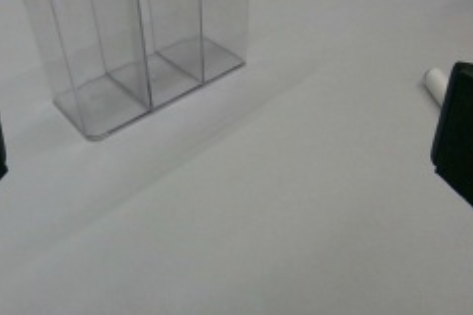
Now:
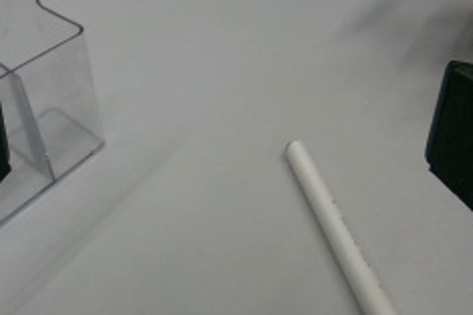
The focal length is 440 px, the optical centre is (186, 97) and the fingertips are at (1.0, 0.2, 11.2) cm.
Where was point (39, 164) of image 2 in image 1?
[190, 70]
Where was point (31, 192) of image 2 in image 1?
[182, 90]
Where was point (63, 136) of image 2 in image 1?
[209, 53]
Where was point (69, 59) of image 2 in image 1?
out of view
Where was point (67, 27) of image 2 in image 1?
out of view
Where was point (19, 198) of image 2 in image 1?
[173, 92]
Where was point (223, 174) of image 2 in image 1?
[359, 92]
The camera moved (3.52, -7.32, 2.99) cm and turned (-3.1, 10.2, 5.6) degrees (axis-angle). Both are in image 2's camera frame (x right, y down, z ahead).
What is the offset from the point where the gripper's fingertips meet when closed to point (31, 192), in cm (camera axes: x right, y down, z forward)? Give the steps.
In image 1: (182, 90)
Lens distortion: small
Without the rotation = (182, 90) rotated by (3.1, -10.2, -5.6) degrees = (101, 70)
Shift in y = 70 - 192 = -122 px
Pixels from centre = 70 - 97 = -27 px
Depth = (focal length * move down - pixels from centre * move ahead) / shift = (440 * (-7.32) - (-27) * 2.99) / (-122) = (-3220.8 - (-80.73)) / (-122) = -3140.07 / (-122) = 25.7 cm
Right of the camera = (x - centre x) * depth / focal length = (31 - 186) * 25.7 / 440 = -9.1 cm
Down from the camera = (y - centre y) * depth / focal length = (192 - 97) * 25.7 / 440 = 5.5 cm
Offset = (right, down, depth) - fingertips = (-9.1, 5.5, 25.7) - (1.0, 0.2, 11.2) = (-10.1, 5.3, 14.5) cm
Is that point where the fingertips would close? no
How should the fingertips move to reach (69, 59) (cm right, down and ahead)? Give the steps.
In image 1: out of view, so can't triangulate
Depth ~ 22.8 cm
Right of the camera = (x - centre x) * depth / focal length = (69 - 186) * 22.8 / 440 = -6.1 cm
Down from the camera = (y - centre y) * depth / focal length = (59 - 97) * 22.8 / 440 = -2.0 cm
Offset = (right, down, depth) - fingertips = (-6.1, -2.0, 22.8) - (1.0, 0.2, 11.2) = (-7.1, -2.2, 11.6) cm
Is that point where the fingertips would close? no
